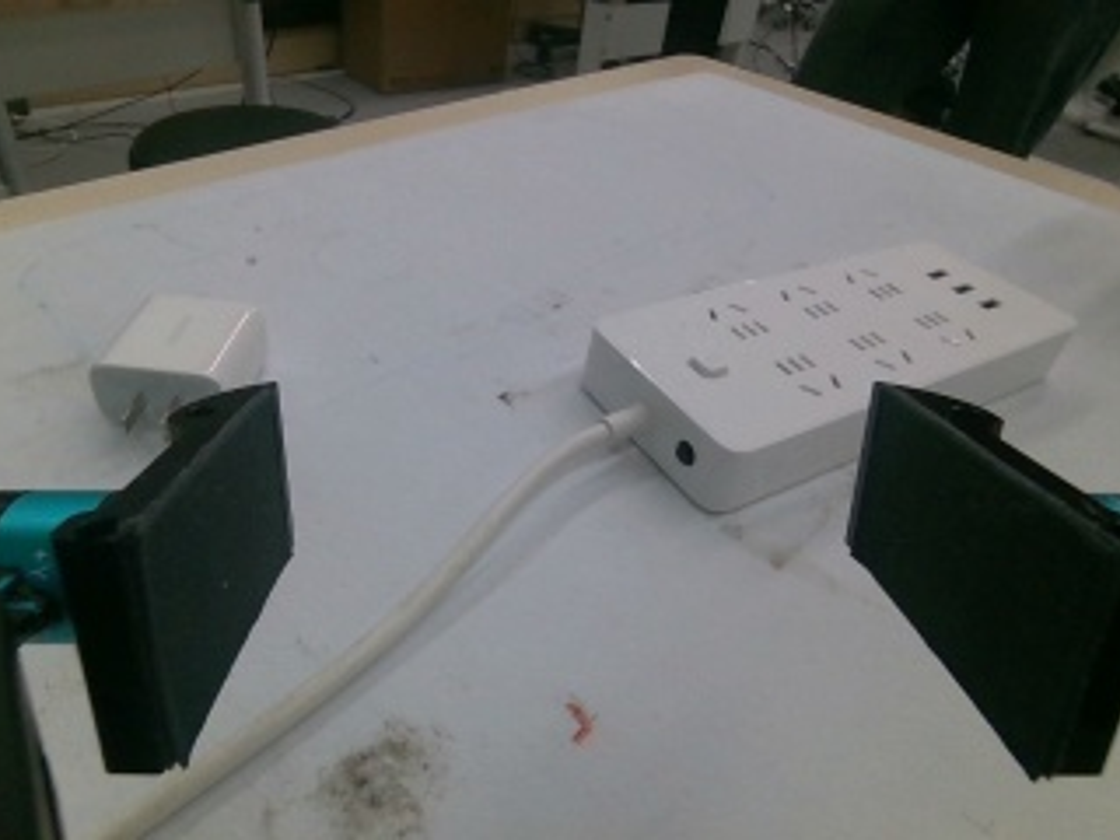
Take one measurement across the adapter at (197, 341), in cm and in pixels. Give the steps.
Physical size ≈ 6.4 cm
Endpoints: (89, 387), (260, 316)
Size in pixels = √((260 − 89)² + (387 − 316)²) = 185 px
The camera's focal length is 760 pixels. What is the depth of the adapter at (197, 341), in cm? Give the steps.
Distance = focal length × physical size / size in pixels = 760 × 6.4 / 185 = 26.3 cm
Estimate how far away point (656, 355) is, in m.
0.28
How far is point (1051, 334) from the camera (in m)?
0.33
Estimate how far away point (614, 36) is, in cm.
235.7
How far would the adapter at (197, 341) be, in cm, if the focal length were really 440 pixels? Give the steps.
Distance = focal length × physical size / size in pixels = 440 × 6.4 / 185 = 15.2 cm
